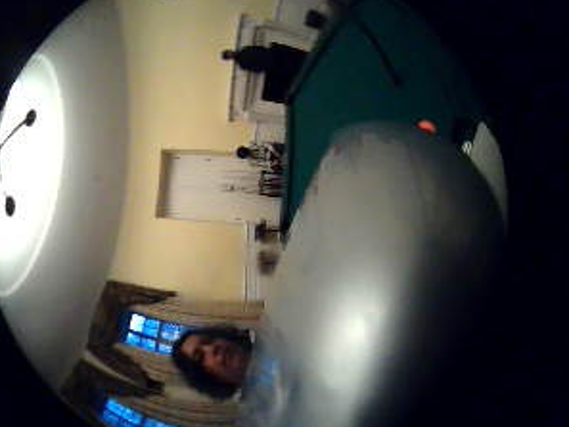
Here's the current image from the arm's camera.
Seen from the camera, the spot at (259, 288) lies at a depth of 8.7 feet.
The camera is separated from the spot at (169, 196) by 8.5 feet.
The picture puts the spot at (221, 249) at a depth of 8.6 feet.
The spot at (257, 263) is at a depth of 9.0 feet.
The spot at (232, 270) is at a depth of 8.4 feet.
The distance from the spot at (136, 236) to the spot at (169, 196) is 3.8 feet.
Measured from the camera, the spot at (142, 192) is 7.3 feet away.
Along the camera's viewing axis, the spot at (136, 236) is 6.7 feet out.
